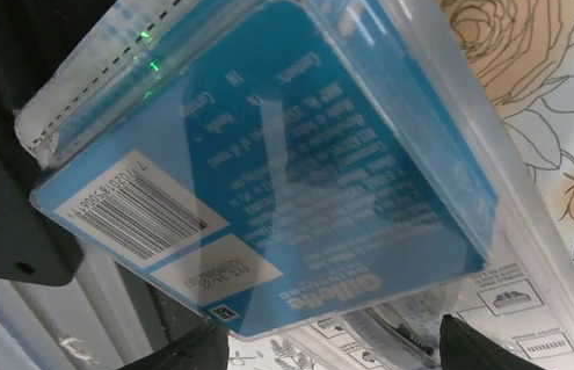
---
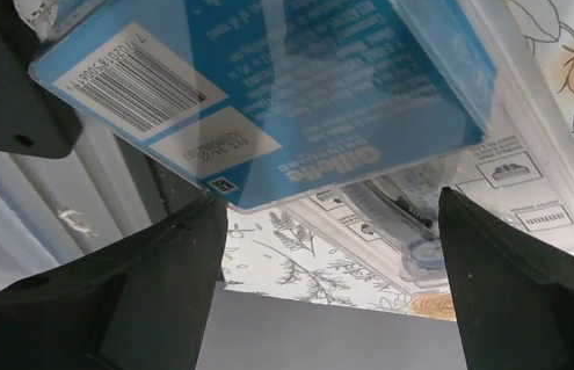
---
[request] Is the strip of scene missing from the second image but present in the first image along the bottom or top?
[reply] top
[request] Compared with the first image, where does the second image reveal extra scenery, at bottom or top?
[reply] bottom
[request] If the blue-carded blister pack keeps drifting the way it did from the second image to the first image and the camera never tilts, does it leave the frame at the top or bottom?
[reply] bottom
